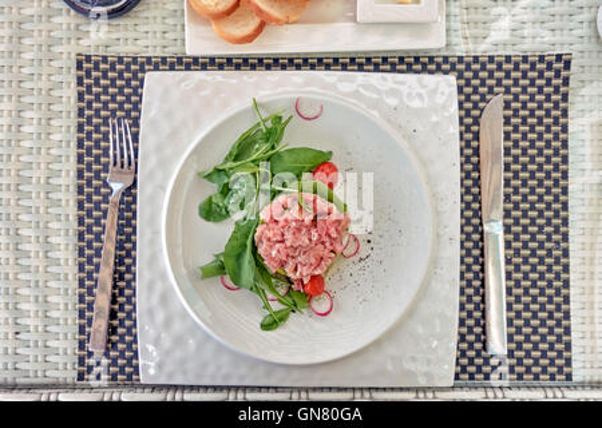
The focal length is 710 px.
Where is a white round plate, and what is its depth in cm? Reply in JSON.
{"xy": [351, 278], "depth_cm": 64.8}
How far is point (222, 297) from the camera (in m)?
0.642
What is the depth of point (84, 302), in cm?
66.1
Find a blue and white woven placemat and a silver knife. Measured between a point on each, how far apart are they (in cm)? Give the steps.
Blue and white woven placemat: pixel (522, 199), depth: about 66.1 cm
Silver knife: pixel (492, 222), depth: about 64.8 cm
Gap in the image plane: about 3.8 cm
Depth gap = 66.1 - 64.8 = 1.3 cm
Total distance = sqrt(gap in the image plane^2 + depth gap^2) = sqrt(3.8^2 + 1.3^2) = 4.0 cm
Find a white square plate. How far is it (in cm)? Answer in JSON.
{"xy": [388, 352], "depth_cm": 63.9}
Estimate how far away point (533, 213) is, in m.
0.661
